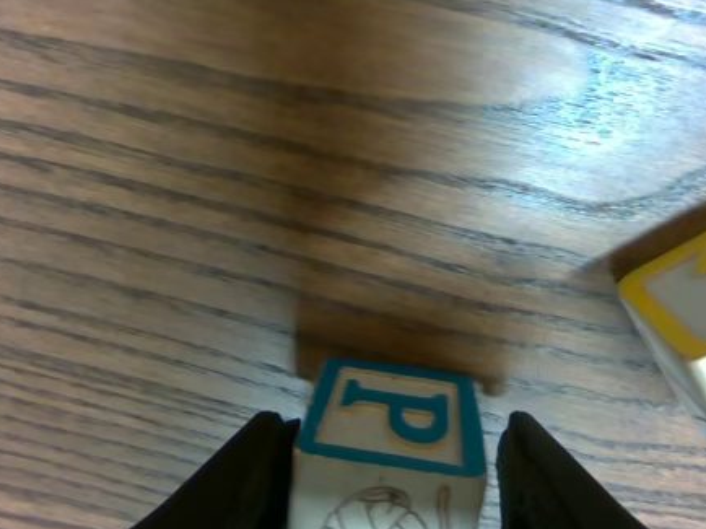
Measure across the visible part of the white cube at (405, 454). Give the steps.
Real span: about 2.9 cm
Edge pixels: (295, 454), (483, 454)
Span in the image = 483 - 295 = 188 px
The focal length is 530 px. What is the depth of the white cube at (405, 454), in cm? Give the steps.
Distance = focal length * real span / span in the image = 530 * 2.9 / 188 = 8.2 cm
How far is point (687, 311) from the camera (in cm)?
7.7
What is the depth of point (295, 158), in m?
0.094
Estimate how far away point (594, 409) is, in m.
0.104
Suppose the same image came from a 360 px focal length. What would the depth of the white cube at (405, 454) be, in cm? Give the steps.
Distance = focal length * real span / span in the image = 360 * 2.9 / 188 = 5.6 cm
